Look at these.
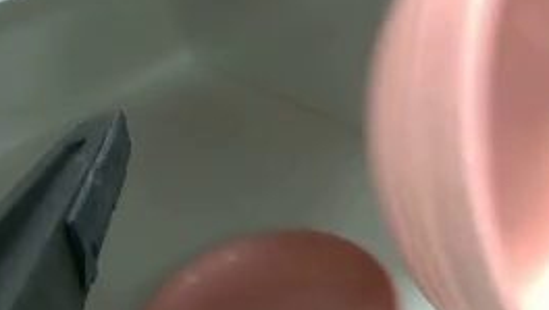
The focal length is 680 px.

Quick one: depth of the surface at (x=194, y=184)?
61.6 cm
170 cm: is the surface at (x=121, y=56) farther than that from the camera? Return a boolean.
False
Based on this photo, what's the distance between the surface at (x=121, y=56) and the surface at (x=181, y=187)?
20.8 cm
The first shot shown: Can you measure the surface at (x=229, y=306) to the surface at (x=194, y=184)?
18.3 cm
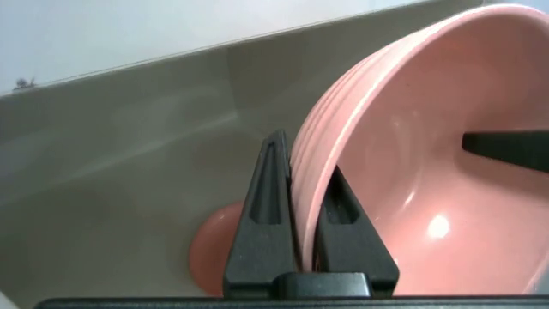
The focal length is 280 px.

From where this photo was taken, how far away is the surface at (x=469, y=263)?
15.5 cm
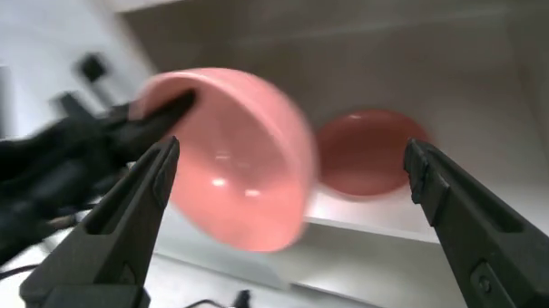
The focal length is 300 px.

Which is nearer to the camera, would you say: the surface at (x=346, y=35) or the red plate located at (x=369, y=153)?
The red plate located at (x=369, y=153)
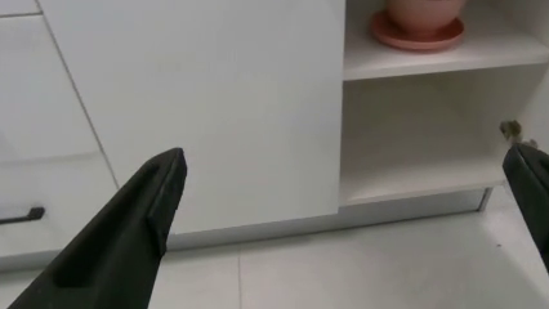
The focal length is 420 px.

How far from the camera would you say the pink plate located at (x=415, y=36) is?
73.3 cm
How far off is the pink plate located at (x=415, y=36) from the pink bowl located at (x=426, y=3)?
5.7 cm
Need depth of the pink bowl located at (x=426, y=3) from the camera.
69.8 cm
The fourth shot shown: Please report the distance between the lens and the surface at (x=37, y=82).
63.5 cm
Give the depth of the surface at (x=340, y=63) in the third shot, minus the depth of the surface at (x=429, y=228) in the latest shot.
-33.5 cm
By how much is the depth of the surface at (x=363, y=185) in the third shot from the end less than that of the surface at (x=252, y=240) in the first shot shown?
32.9 cm
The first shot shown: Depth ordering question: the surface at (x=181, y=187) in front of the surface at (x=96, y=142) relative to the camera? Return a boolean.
False
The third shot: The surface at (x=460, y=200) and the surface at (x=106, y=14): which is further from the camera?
The surface at (x=106, y=14)
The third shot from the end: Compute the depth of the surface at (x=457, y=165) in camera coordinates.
17.1 cm
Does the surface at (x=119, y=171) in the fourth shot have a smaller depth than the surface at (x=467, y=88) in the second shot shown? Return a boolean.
False
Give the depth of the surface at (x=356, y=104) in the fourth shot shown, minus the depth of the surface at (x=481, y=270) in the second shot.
91.2 cm
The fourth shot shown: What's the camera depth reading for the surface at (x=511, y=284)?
79.2 cm
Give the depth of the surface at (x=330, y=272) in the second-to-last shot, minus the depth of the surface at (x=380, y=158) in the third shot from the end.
44.3 cm
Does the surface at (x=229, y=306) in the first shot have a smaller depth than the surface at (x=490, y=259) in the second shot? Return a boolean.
False
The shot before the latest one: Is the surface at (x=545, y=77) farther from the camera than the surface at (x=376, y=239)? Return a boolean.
False
